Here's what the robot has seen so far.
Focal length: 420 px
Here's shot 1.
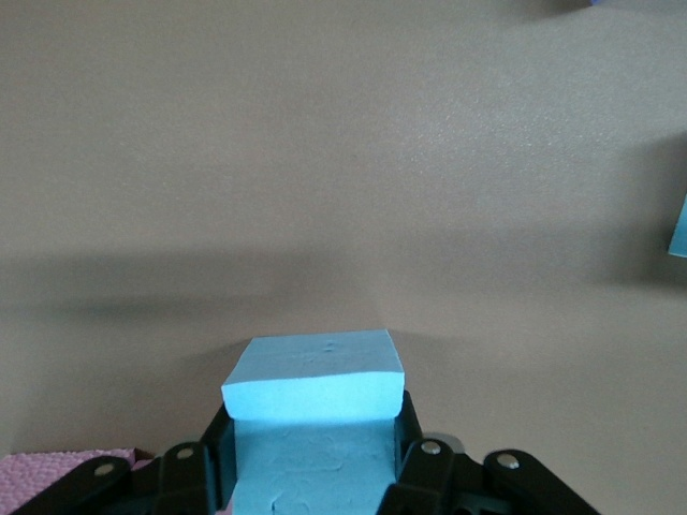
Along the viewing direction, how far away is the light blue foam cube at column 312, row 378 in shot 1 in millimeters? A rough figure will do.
133 mm
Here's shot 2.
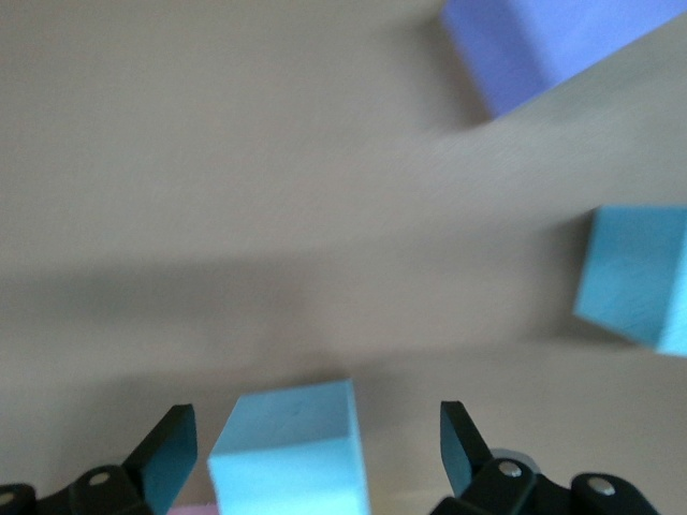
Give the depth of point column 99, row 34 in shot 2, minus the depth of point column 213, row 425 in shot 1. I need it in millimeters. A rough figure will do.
72 mm
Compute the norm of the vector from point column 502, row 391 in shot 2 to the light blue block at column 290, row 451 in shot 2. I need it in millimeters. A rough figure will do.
129 mm
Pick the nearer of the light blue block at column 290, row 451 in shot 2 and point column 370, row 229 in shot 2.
the light blue block at column 290, row 451 in shot 2
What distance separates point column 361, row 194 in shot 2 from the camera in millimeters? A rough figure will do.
214 mm
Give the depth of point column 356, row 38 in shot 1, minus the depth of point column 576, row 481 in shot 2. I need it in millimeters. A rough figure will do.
71 mm
